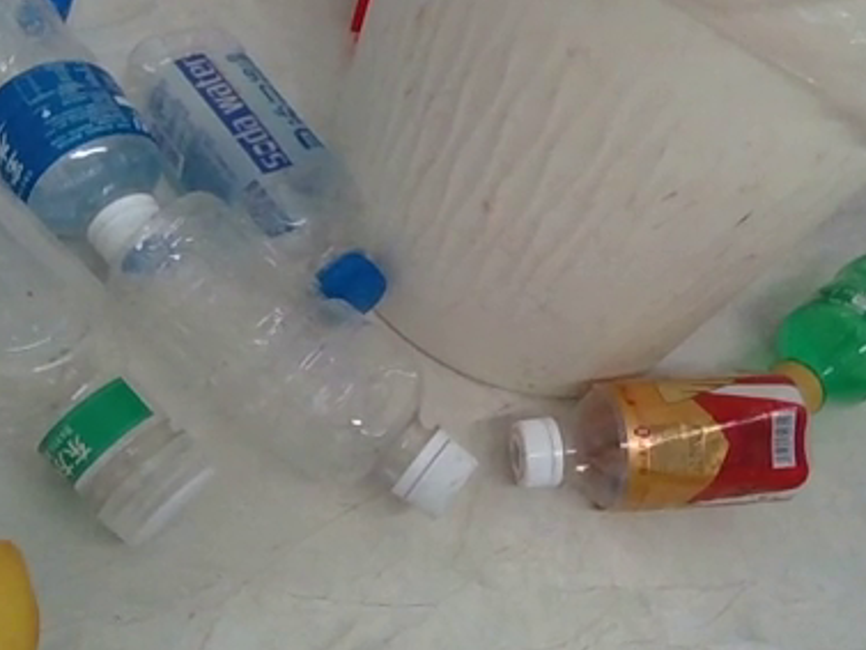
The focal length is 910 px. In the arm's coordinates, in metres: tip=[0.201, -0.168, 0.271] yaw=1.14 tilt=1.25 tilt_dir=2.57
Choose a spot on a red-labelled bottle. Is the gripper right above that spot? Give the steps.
Red-labelled bottle: pixel (687, 442)
Going straight down, the gripper lands: below the image
Error right in the image ≈ 0.181 m
Error up in the image ≈ 0.171 m
Image right, in the arm's axes = (cos(yaw), sin(yaw)) = (cos(1.14), sin(1.14)) = (0.418, 0.909)
Image up, in the arm's axes = (-sin(yaw), cos(yaw)) = (-0.909, 0.418)
Move = error right × image right + error up × image up = 0.181 × (0.418, 0.909) + 0.171 × (-0.909, 0.418) = (-0.080, 0.236) m
Goal = tip + move = (0.201, -0.168) + (-0.080, 0.236) = (0.121, 0.068) m
Length of the move = √((-0.080)² + 0.236²) = 0.249 m
Lined up (within 0.02 m)? 0.249 ≥ 0.02, so no
